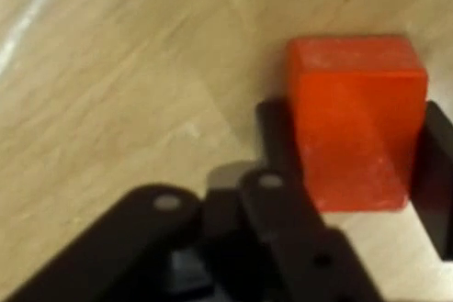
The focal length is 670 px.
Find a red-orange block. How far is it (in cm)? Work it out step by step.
Location: (356, 133)
Opposite edges: (356, 35), (356, 211)
Size in pixels = 211 - 35 = 176 px
Physical size ≈ 4.0 cm
Depth = focal length · physical size / size in pixels = 670 · 4.0 / 176 = 15.2 cm
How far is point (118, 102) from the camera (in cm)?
16.3
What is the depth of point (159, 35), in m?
0.155
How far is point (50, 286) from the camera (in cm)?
9.6
